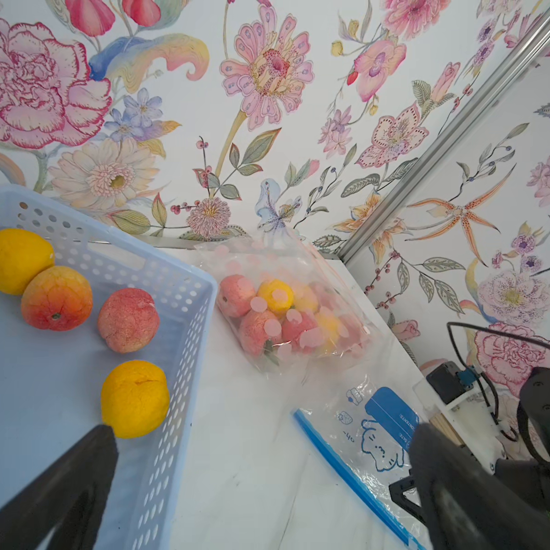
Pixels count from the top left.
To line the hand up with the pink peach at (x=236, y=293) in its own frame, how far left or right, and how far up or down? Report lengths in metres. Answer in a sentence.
It's 0.041m left and 0.150m down in the gripper's frame.
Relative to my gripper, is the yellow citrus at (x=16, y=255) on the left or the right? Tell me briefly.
left
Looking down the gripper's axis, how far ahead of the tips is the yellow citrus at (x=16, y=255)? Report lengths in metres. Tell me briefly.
Around 0.218m forward.
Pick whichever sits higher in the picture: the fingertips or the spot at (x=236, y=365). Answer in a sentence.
In the picture, the spot at (x=236, y=365) appears higher than the fingertips.
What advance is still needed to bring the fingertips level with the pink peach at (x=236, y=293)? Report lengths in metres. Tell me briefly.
0.332m more.
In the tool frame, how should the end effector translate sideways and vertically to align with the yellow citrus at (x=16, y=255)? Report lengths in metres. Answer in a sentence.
Move the gripper 0.248m left and 0.040m down.
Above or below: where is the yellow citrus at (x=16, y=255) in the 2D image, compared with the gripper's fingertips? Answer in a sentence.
The yellow citrus at (x=16, y=255) appears above the gripper's fingertips in the 2D image.
